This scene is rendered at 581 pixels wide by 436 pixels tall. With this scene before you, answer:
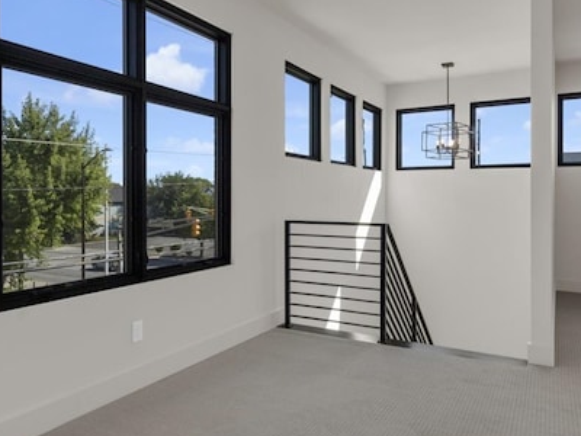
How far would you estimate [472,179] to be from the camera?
6784mm

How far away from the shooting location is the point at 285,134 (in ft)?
15.6

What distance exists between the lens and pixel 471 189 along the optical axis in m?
6.78

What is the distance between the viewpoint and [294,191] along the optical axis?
4.88 meters

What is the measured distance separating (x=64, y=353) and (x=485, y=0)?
4045 mm

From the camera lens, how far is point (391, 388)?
308 centimetres

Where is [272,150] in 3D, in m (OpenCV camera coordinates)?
(-0.16, -0.59, 4.47)

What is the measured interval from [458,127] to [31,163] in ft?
17.9

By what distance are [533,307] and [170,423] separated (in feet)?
8.21

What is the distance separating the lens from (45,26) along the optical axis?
2.61 m

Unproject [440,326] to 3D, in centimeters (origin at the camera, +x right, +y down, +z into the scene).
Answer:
(202, 145, 694)

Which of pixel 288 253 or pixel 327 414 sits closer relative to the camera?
pixel 327 414

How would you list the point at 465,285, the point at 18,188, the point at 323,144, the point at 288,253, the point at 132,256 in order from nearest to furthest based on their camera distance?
1. the point at 18,188
2. the point at 132,256
3. the point at 288,253
4. the point at 323,144
5. the point at 465,285

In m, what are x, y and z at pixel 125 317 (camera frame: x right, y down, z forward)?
(-0.97, 0.58, 3.00)

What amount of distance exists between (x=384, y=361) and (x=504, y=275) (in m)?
3.57

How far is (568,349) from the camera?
3909mm

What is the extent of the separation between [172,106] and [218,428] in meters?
2.06

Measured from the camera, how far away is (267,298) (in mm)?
4405

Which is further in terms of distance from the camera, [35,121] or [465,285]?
[465,285]

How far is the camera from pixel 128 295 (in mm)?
3014

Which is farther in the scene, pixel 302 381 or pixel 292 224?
pixel 292 224

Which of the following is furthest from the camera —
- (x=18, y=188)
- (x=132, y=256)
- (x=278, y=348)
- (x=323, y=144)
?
(x=323, y=144)

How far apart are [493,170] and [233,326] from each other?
434 cm
